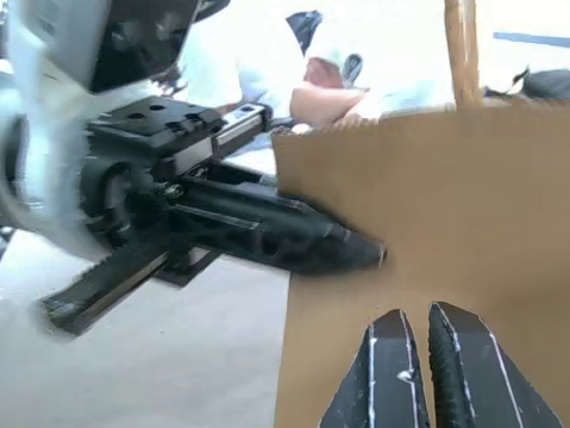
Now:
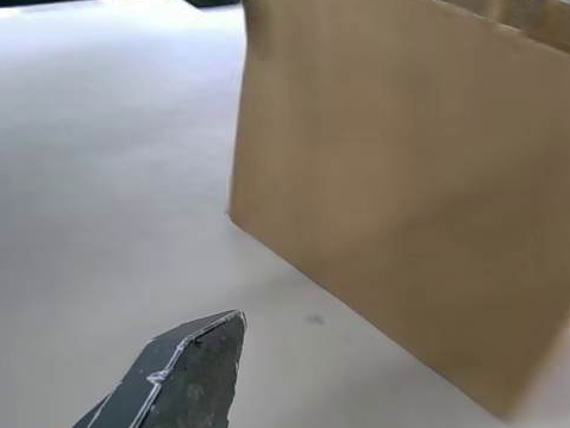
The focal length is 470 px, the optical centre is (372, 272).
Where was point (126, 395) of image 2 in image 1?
on the gripper
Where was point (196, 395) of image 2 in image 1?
on the gripper
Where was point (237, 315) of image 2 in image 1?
on the gripper
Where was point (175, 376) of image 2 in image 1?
on the gripper
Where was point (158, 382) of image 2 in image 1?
on the gripper
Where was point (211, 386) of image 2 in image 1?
on the gripper
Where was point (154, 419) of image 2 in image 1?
on the gripper
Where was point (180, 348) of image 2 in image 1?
on the gripper
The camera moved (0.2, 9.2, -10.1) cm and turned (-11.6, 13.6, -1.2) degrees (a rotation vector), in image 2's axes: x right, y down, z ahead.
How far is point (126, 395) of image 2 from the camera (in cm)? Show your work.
Same point in image 1: it moves with the camera, so can't triangulate
Depth by eye: about 6.5 cm
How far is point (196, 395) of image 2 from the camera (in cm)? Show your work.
Same point in image 1: it moves with the camera, so can't triangulate
Depth by eye: about 7.6 cm
